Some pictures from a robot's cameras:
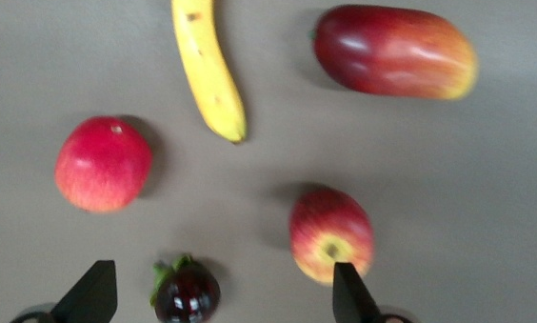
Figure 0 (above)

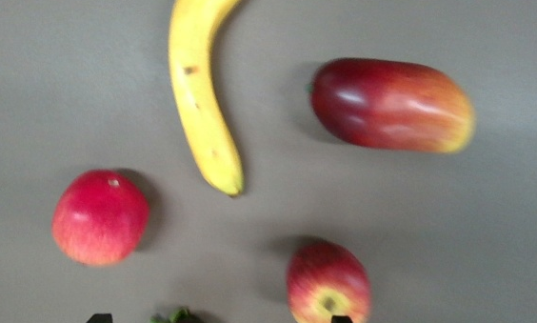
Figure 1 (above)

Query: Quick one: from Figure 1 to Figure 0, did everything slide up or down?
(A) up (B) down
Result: A
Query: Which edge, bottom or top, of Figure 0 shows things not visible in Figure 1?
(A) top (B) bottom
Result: B
